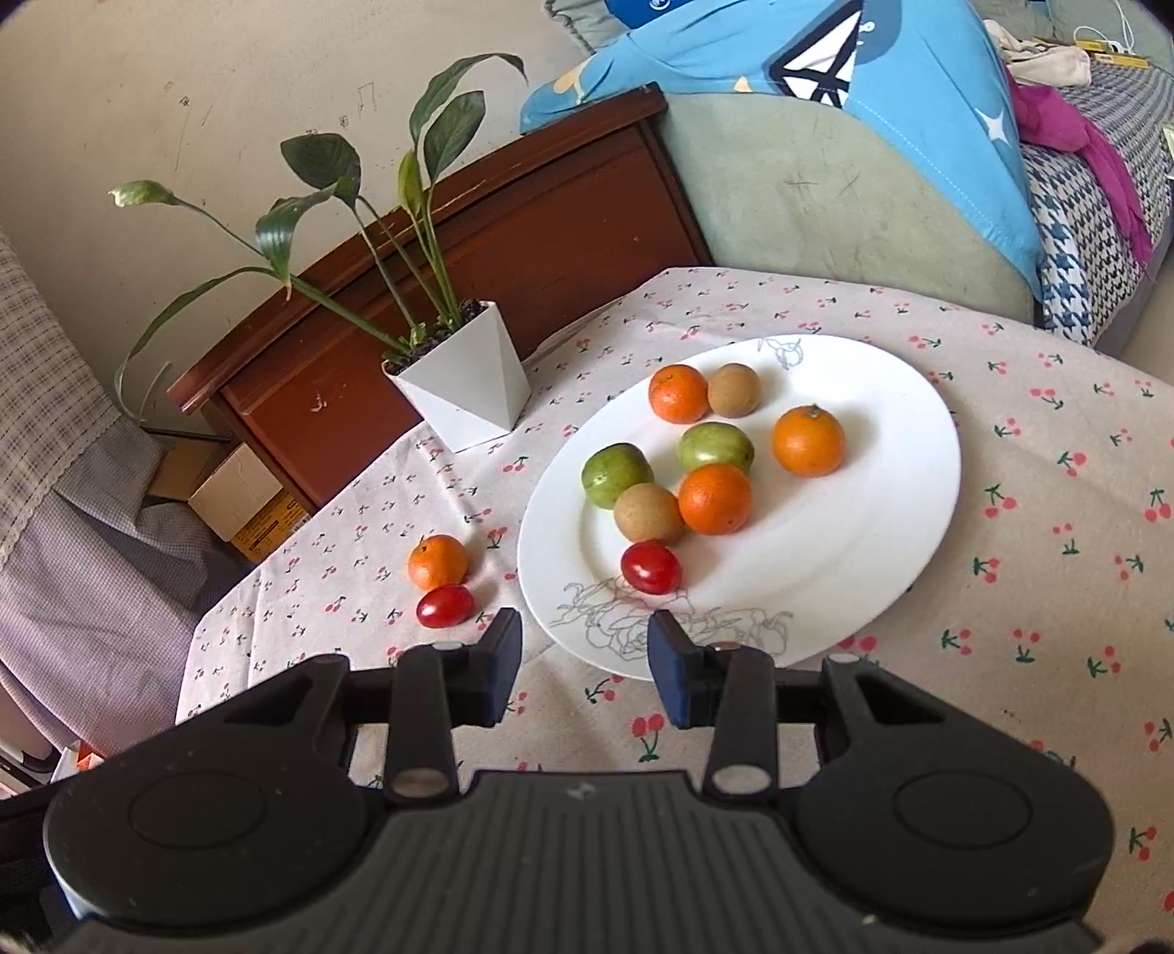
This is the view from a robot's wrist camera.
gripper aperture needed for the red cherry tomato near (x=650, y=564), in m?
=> ~0.024m
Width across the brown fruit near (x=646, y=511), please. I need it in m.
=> ~0.026m
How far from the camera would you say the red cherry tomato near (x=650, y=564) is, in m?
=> ~0.207m
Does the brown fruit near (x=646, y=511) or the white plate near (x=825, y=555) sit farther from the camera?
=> the brown fruit
